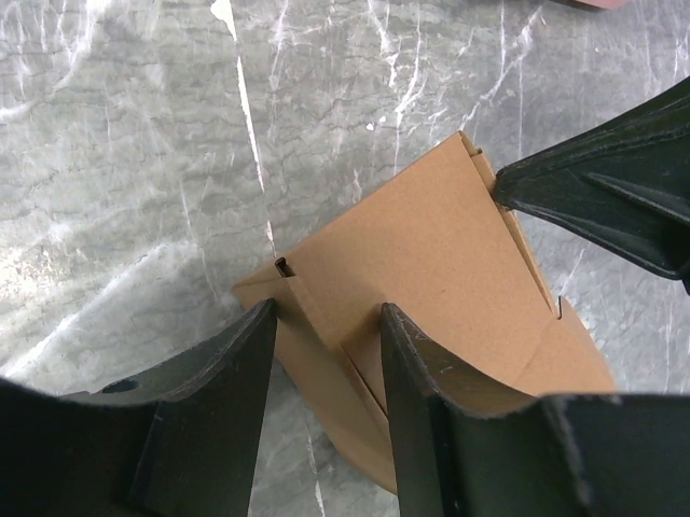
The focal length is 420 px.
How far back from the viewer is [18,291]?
5.77 inches

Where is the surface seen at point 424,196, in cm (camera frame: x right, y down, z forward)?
(3.2, -2.6, 16.9)

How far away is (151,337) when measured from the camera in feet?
0.548

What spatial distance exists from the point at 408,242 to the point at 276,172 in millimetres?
77

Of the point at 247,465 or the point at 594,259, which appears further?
the point at 594,259

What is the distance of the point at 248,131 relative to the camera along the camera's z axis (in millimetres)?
195

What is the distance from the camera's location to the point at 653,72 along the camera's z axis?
0.422 m

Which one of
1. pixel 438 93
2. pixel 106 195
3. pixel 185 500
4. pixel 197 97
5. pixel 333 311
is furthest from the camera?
pixel 438 93

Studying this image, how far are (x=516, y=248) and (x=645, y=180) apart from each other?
0.181 ft

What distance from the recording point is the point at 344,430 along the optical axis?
0.178m

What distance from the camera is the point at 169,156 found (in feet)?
0.579

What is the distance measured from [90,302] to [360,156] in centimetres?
14.4

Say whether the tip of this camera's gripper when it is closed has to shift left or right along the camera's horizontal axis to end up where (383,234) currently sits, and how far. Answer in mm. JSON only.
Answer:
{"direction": "right", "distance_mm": 21}

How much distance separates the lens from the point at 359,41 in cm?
23.3

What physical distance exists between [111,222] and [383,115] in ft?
0.493

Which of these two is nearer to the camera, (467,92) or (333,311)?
(333,311)

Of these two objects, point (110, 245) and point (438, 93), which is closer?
point (110, 245)

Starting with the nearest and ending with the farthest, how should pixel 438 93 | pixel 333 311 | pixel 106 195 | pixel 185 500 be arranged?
1. pixel 185 500
2. pixel 333 311
3. pixel 106 195
4. pixel 438 93

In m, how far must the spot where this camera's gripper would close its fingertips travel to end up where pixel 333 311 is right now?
0.007

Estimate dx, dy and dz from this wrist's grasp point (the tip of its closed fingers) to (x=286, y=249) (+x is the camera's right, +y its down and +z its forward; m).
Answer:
(-0.021, -0.023, 0.051)

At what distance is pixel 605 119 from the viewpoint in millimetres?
365

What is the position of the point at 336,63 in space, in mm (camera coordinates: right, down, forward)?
(-4, -106, 224)

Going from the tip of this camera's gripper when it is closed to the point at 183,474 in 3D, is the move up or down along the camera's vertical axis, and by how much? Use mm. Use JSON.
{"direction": "down", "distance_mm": 17}

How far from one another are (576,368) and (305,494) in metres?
0.142

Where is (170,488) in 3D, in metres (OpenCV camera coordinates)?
(-0.028, 0.036, 0.067)

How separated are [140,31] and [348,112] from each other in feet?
0.337

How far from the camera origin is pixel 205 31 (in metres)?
0.189
